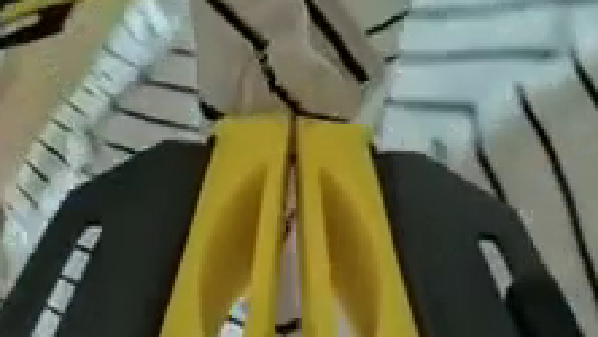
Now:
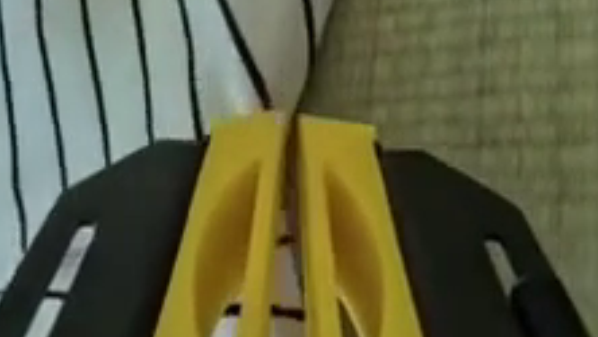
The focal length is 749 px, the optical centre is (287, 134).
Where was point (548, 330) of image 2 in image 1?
on the gripper
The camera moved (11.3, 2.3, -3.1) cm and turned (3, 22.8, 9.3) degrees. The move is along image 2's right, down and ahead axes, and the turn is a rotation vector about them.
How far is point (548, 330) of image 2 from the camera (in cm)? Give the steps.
Same point in image 1: it moves with the camera, so can't triangulate
Depth by eye ≈ 8.1 cm
